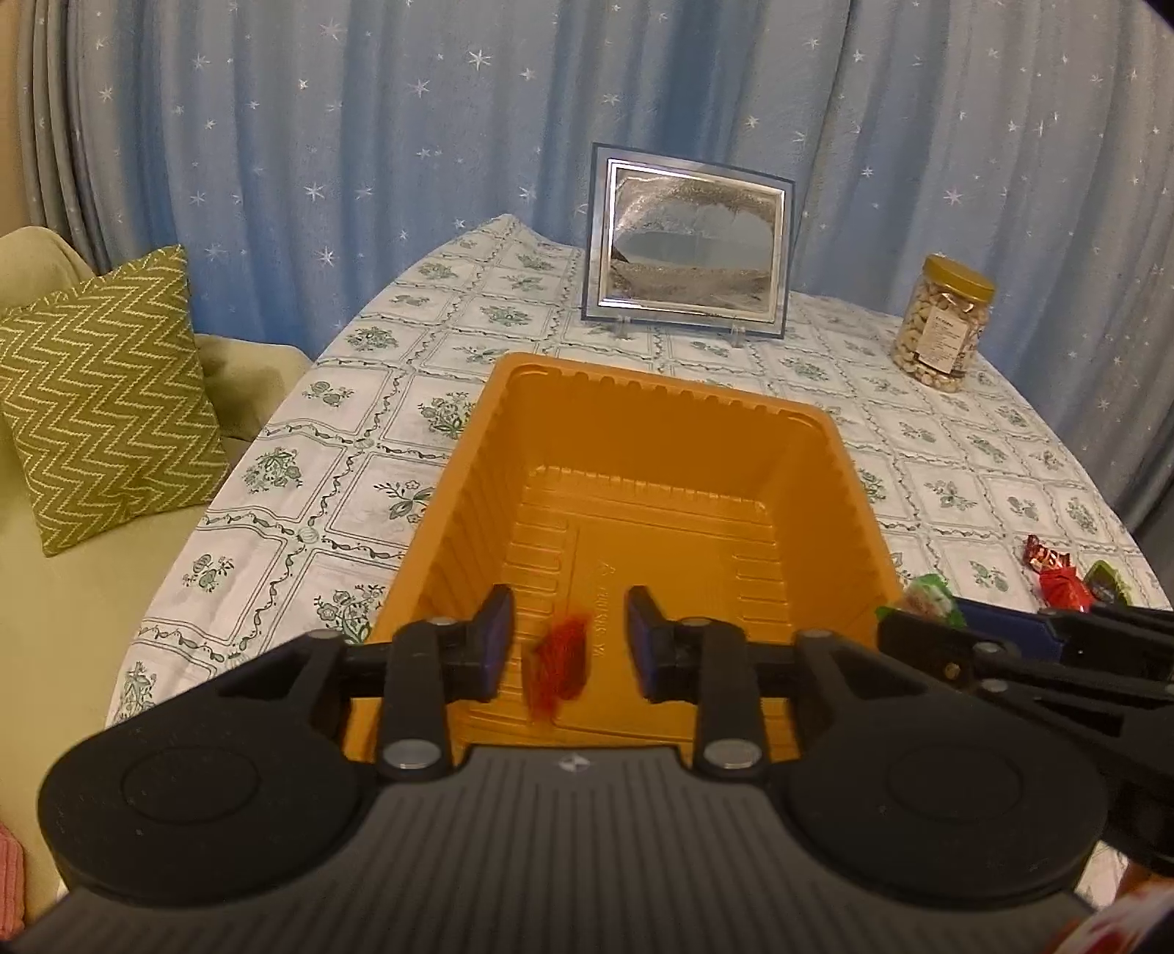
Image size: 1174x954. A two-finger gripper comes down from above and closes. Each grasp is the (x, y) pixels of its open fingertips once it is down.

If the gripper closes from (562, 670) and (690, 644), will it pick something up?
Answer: No

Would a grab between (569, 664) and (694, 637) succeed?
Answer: No

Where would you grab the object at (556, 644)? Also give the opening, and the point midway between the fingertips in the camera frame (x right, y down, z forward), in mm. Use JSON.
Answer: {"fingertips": [[481, 691], [621, 670]], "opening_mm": 56, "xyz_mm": [-8, 85, 203]}

